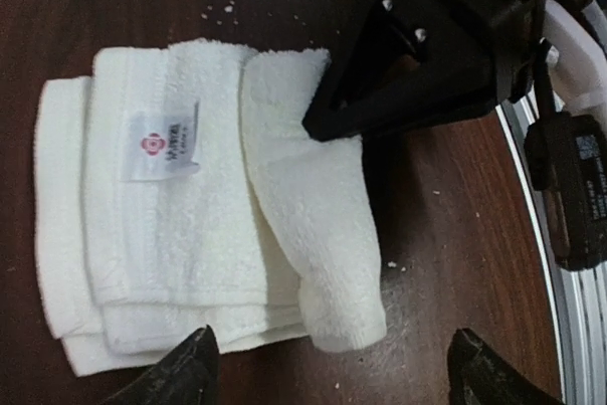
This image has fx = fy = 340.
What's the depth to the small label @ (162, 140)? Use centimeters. 12.4
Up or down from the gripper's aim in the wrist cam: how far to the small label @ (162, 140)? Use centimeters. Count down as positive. -4.8
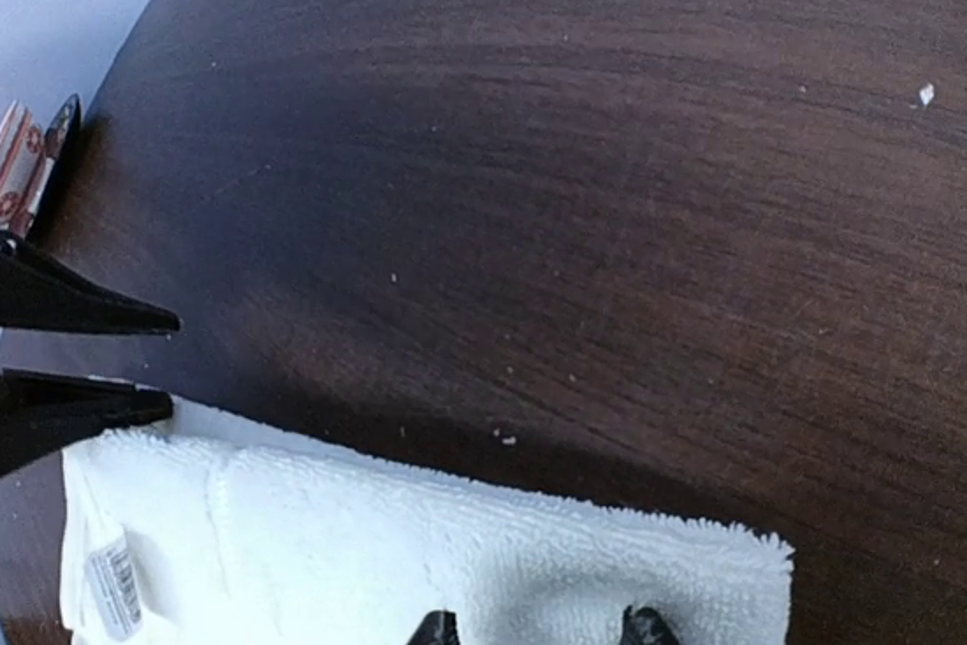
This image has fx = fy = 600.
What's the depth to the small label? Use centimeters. 14.3
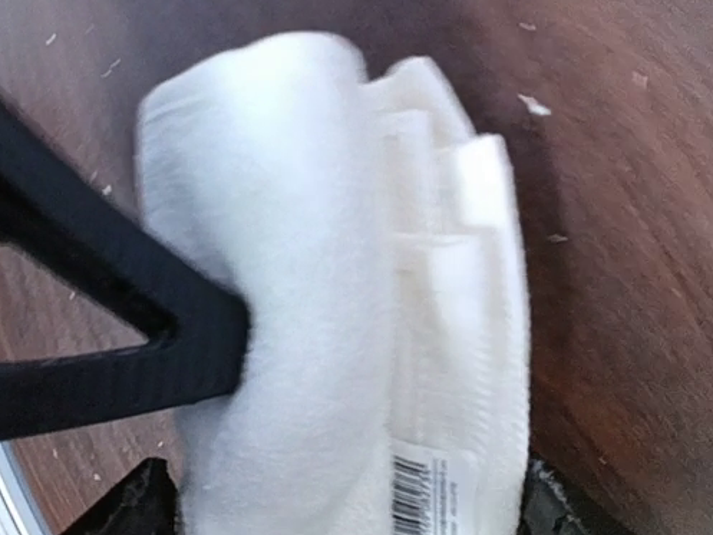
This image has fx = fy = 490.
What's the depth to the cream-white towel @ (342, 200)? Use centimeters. 7.8
